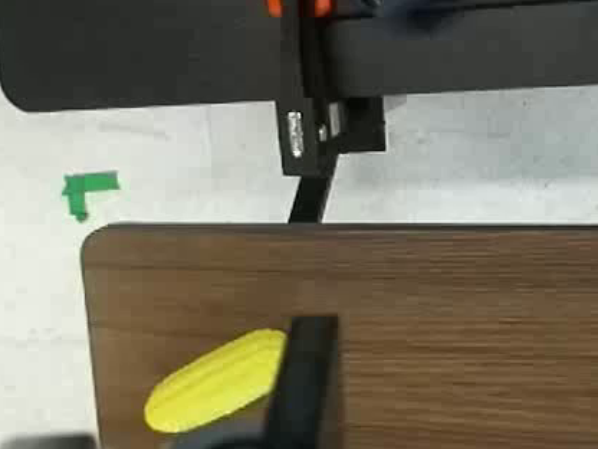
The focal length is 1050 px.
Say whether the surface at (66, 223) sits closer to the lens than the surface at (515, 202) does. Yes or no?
no
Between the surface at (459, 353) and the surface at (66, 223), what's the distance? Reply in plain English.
My estimate is 0.920 m.
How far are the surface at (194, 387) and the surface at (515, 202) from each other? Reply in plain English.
0.670 m
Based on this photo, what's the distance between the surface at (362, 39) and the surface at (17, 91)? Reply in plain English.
Somewhere around 0.183 m.
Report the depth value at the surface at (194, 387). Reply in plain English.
Roughly 0.563 m.
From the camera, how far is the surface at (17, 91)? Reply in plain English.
I'd estimate 0.567 m.
